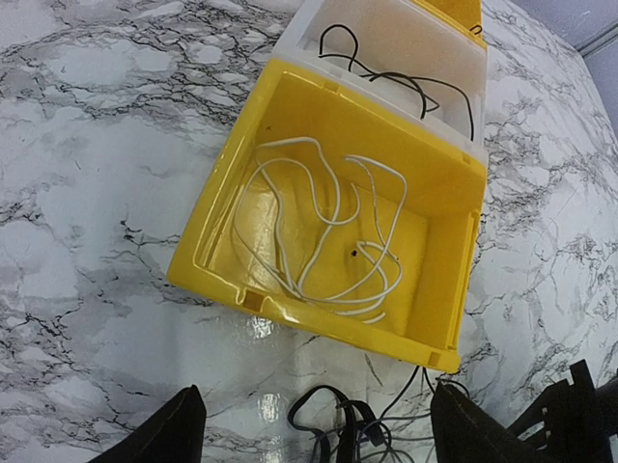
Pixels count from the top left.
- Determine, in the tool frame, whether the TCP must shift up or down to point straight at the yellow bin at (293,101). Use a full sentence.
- For pointing at the yellow bin at (293,101), the required vertical shift in the gripper's frame is up.
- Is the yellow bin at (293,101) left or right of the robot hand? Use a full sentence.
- Relative to my fingers, the yellow bin at (293,101) is on my left.
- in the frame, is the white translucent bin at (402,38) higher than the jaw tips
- Yep.
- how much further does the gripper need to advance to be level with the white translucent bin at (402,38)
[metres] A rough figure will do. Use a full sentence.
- For the fingertips to be even with the white translucent bin at (402,38), the arm must advance 0.21 m.
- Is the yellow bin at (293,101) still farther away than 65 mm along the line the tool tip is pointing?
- Yep
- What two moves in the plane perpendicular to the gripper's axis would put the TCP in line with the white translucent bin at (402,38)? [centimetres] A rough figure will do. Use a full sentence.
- To center the white translucent bin at (402,38) on the tool axis, the gripper moves 7 cm to the right and 14 cm up.
